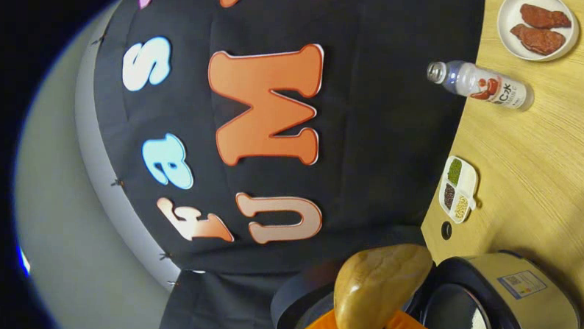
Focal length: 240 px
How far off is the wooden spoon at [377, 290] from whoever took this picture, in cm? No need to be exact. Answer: 7 centimeters.
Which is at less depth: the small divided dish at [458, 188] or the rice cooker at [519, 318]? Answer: The rice cooker.
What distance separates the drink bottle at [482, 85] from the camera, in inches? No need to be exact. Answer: 9 inches.
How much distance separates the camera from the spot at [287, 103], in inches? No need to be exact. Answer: 23 inches.
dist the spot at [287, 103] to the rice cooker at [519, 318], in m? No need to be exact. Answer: 0.64 meters.
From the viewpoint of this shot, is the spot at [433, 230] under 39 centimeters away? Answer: No.
